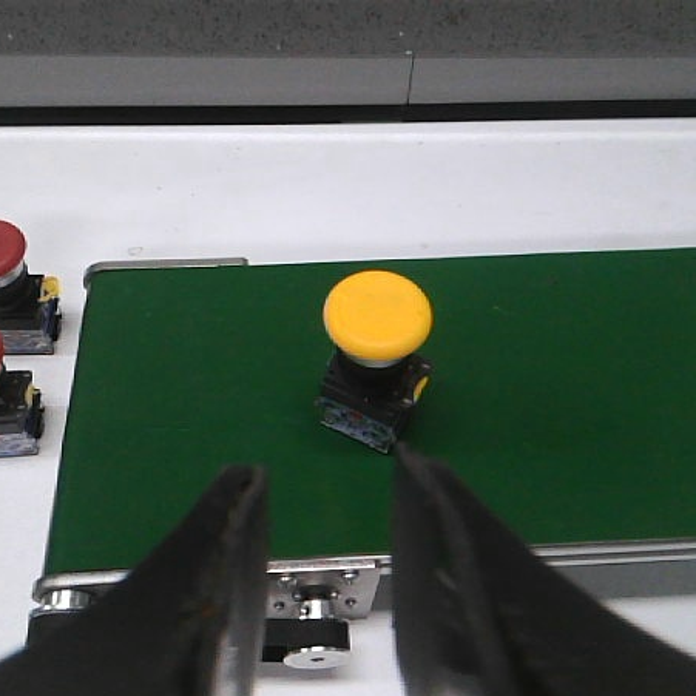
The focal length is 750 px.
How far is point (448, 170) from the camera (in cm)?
51.7
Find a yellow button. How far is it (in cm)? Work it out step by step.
Location: (375, 312)
Edges: (323, 316), (431, 316)
Apparent size = 431 - 323 = 108 px
Physical size ≈ 3.8 cm
Depth = focal length × physical size / apparent size = 750 × 3.8 / 108 = 26.4 cm
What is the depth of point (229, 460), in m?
0.313
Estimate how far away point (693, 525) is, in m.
0.301
